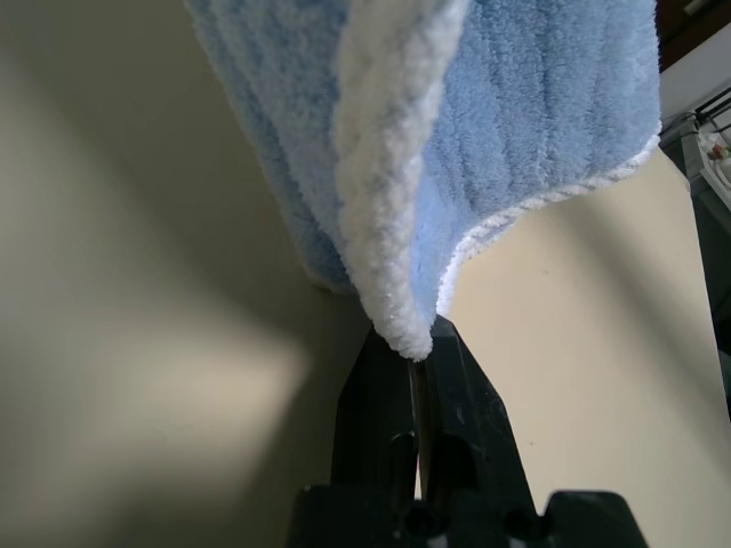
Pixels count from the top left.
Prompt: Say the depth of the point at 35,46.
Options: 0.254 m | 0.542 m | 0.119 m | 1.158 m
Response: 0.119 m

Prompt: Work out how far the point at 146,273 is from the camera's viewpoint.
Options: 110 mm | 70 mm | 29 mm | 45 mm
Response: 110 mm

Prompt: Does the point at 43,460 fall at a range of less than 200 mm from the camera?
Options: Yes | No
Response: Yes

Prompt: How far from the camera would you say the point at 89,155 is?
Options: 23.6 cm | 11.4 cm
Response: 11.4 cm

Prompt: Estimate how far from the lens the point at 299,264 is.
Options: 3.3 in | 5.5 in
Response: 5.5 in

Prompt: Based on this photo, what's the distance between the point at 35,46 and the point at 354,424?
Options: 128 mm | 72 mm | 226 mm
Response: 128 mm

